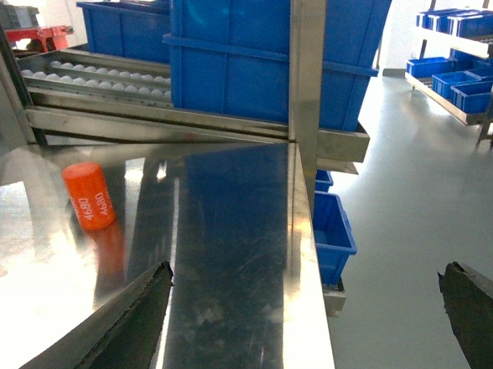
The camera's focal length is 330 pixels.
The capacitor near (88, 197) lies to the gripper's left.
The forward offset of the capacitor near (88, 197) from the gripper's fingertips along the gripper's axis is 29.7 cm.
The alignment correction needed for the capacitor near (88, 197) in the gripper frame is 25.9 cm to the left and 15.2 cm down.
